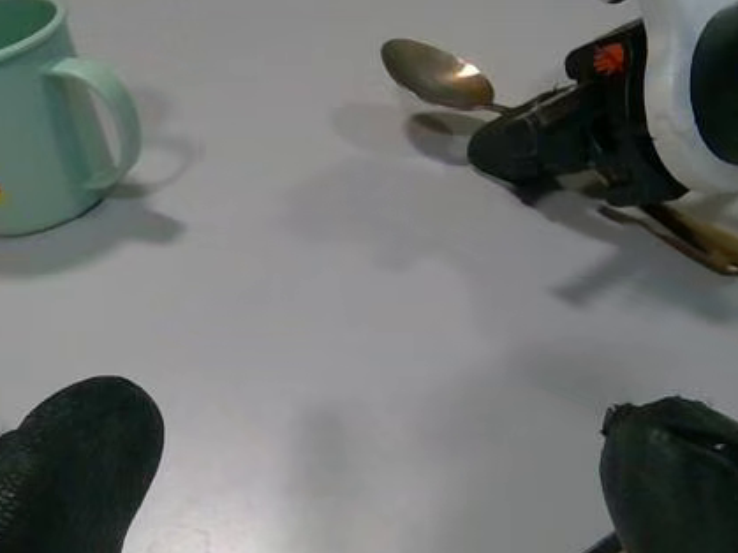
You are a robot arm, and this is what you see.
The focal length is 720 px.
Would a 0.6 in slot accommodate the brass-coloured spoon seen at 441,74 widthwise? no
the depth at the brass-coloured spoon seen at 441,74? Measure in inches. Depth: 13.2 in.
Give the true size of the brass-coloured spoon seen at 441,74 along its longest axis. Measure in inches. Probably 2.3 in.
